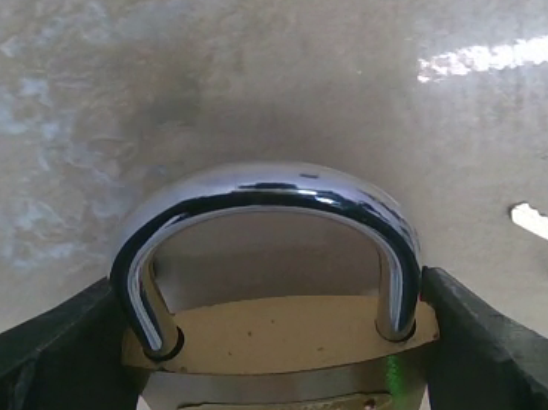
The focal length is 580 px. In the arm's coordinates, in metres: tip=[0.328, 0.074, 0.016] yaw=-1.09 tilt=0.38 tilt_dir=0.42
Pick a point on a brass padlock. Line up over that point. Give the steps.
Brass padlock: pixel (290, 370)
Spot straight below the gripper: (286, 277)
Offset right in the image ≈ 0.001 m
Offset up in the image ≈ 0.005 m (measured in the arm's xy plane; from this camera angle, the point appears below the landing spot)
Image right, in the arm's axes = (cos(yaw), sin(yaw)) = (cos(-1.09), sin(-1.09)) = (0.462, -0.887)
Image up, in the arm's axes = (-sin(yaw), cos(yaw)) = (0.887, 0.462)
Move = offset right × image right + offset up × image up = 0.001 × (0.462, -0.887) + 0.005 × (0.887, 0.462) = (0.005, 0.001) m
New position = tip + move = (0.328, 0.074) + (0.005, 0.001) = (0.333, 0.075) m
Distance to move = √(0.005² + 0.001²) = 0.005 m
Already lined up (within 0.02 m)? 0.005 < 0.02, so yes
